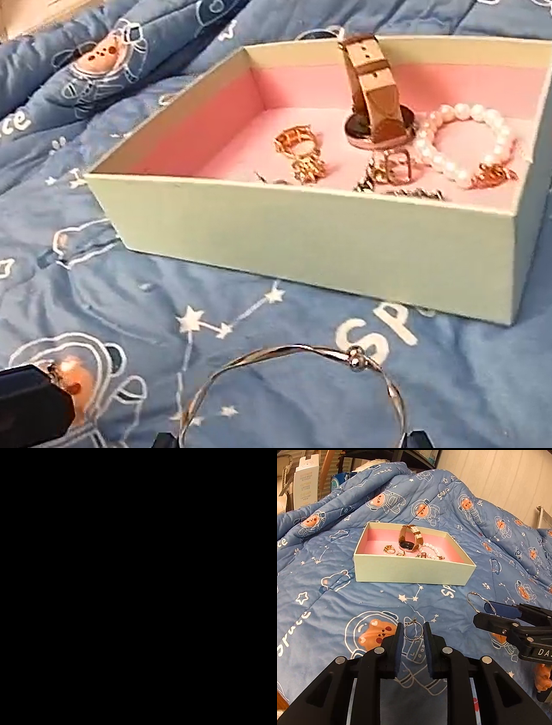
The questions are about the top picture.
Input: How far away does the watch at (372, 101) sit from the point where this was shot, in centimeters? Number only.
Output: 25.0
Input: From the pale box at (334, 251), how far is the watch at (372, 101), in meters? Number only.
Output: 0.096
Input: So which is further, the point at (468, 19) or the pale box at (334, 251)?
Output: point at (468, 19)
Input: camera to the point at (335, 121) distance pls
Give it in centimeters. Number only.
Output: 31.6
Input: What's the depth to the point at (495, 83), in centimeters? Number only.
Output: 26.2
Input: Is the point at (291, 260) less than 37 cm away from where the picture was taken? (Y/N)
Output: Y
